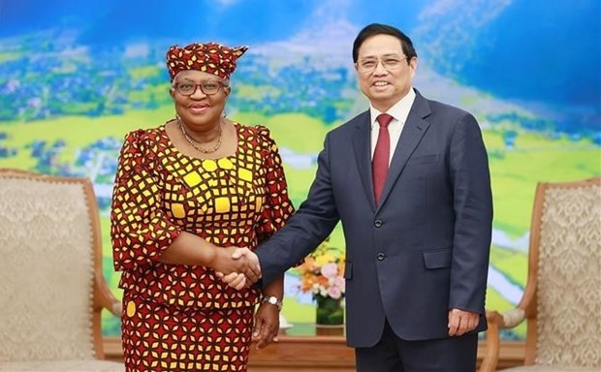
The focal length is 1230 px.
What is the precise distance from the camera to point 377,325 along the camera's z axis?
3832mm

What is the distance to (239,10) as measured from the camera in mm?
6203

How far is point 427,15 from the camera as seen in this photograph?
6.16m

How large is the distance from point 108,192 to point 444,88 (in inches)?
69.4

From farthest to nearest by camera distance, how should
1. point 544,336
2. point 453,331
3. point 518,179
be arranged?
point 518,179, point 544,336, point 453,331

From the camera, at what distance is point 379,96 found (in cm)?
389

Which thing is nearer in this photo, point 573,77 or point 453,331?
point 453,331

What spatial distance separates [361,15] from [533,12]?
0.86m

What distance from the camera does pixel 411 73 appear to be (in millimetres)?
3973

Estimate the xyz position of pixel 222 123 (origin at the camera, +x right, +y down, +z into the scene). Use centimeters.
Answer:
(-25, -20, 391)

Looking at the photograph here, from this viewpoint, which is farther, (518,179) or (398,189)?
(518,179)

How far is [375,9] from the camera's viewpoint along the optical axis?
242 inches

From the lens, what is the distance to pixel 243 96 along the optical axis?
6.19 meters

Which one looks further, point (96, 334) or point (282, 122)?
point (282, 122)

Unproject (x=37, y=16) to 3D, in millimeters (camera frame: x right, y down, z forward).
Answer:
(-1335, -858, 6262)

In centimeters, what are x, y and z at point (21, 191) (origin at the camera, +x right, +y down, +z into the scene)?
(-115, 2, 508)

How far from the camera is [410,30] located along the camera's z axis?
614 centimetres

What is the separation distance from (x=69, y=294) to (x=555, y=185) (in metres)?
2.06

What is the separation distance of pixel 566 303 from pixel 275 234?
150 cm

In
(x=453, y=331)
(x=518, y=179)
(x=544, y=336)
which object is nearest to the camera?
(x=453, y=331)

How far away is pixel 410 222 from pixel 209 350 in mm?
731

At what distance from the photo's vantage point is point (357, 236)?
3887mm

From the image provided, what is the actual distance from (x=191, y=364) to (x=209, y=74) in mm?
892
